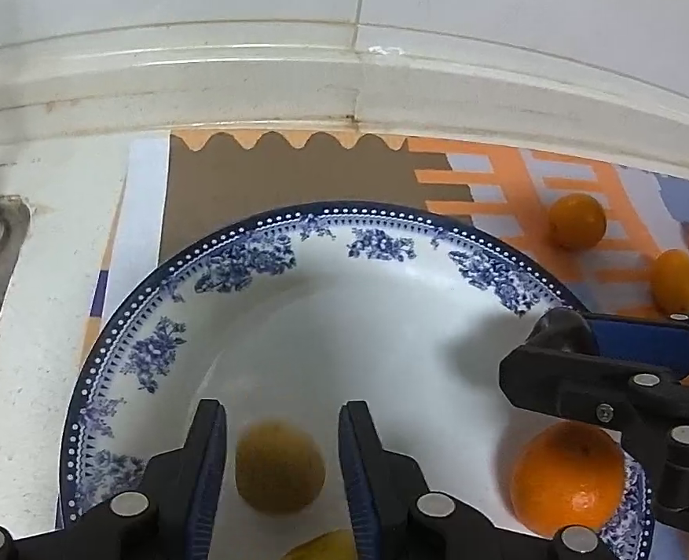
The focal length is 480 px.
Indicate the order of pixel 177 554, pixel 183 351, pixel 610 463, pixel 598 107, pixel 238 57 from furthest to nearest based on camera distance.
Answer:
1. pixel 598 107
2. pixel 238 57
3. pixel 183 351
4. pixel 610 463
5. pixel 177 554

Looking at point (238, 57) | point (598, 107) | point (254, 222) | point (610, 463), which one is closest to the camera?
point (610, 463)

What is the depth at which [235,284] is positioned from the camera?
0.603 ft

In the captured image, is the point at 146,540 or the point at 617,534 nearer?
the point at 146,540

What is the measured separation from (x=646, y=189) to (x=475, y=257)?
0.202 meters

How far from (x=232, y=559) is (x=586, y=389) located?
0.110 m

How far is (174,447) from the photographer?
0.465ft

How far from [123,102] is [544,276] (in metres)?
0.242

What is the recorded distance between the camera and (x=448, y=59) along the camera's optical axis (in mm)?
276

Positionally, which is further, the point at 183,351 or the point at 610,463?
the point at 183,351

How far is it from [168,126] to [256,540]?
0.224 metres

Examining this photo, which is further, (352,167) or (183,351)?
(352,167)

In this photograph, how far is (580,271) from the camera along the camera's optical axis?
237 mm

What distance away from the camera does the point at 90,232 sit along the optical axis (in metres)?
0.203

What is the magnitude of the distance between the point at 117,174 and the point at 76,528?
8.12 inches

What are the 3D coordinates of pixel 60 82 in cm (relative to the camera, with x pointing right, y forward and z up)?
(-15.8, 22.3, 11.5)

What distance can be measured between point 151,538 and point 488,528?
57mm

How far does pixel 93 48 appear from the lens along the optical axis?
22.3cm

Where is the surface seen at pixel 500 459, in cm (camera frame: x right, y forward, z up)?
(5.7, 15.9, -6.4)

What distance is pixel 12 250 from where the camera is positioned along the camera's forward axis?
201 millimetres

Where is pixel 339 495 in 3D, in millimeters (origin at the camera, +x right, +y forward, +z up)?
(0, 144, -69)

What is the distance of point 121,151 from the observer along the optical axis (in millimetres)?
240

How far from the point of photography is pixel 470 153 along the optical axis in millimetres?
278
